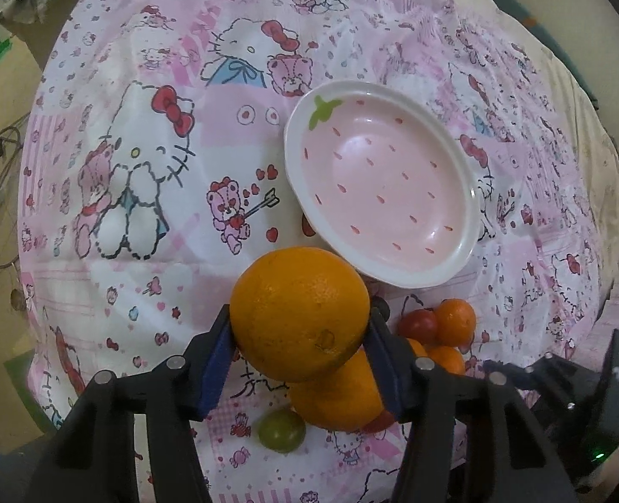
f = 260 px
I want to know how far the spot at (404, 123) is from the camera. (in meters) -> 0.240 meters
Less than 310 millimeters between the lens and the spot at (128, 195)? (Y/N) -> Y
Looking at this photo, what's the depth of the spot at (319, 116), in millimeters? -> 203 millimeters
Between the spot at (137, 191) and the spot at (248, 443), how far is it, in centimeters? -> 18.4 centimeters
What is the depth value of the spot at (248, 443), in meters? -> 0.144 meters
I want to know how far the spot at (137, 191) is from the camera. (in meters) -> 0.136 meters
